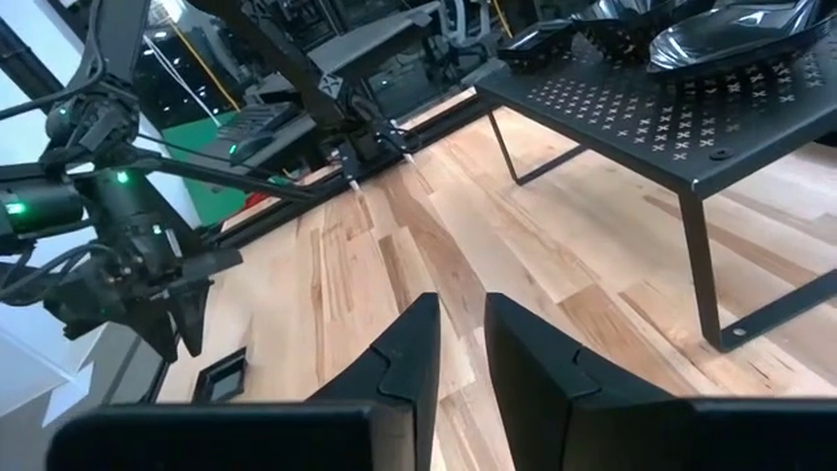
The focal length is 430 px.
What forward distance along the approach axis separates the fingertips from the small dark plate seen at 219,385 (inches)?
10.9 in from the fingertips.
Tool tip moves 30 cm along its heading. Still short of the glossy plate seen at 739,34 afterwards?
no
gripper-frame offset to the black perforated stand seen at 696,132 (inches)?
It's 5.4 in to the right, 1.1 in up and 5.5 in forward.
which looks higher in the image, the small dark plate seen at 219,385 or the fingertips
In the image, the fingertips appear higher than the small dark plate seen at 219,385.
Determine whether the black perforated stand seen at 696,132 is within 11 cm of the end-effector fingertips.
no
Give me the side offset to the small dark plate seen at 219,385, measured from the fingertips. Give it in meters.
About 0.238 m to the left, I think.
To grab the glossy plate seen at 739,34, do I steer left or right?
I'd say right.
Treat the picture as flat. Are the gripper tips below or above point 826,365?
The gripper tips appear above point 826,365 in the picture.
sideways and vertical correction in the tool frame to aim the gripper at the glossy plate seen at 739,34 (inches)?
To line the gripper up with the glossy plate seen at 739,34 in its own frame, it should move 6.3 in to the right and 3.1 in up.
